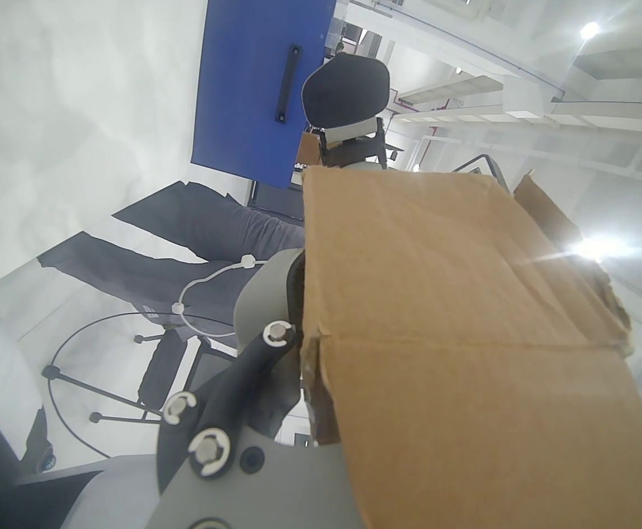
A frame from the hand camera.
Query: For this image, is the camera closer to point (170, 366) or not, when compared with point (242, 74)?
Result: no
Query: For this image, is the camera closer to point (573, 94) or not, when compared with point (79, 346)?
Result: no
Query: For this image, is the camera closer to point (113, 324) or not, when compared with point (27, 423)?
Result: no
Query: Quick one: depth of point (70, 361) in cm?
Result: approximately 114.1 centimeters
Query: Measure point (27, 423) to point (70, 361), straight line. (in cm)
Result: approximately 83.5 centimeters
